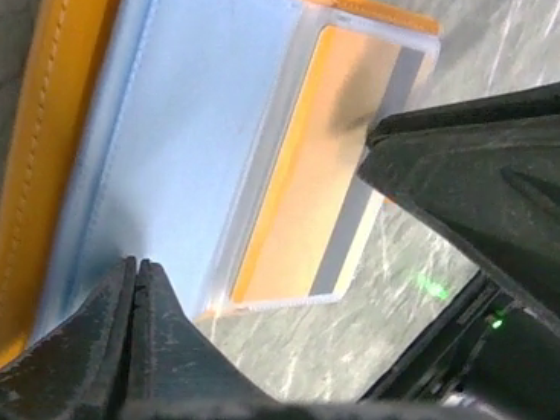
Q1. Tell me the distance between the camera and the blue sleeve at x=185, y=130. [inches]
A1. From the lens, the blue sleeve at x=185, y=130 is about 5.7 inches away.

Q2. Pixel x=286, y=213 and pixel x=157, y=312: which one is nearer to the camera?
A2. Looking at pixel x=286, y=213 and pixel x=157, y=312, what sits nearer the lens is pixel x=157, y=312.

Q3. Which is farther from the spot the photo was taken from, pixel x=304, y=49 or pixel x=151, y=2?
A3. Of pixel x=304, y=49 and pixel x=151, y=2, the camera is farther from pixel x=304, y=49.

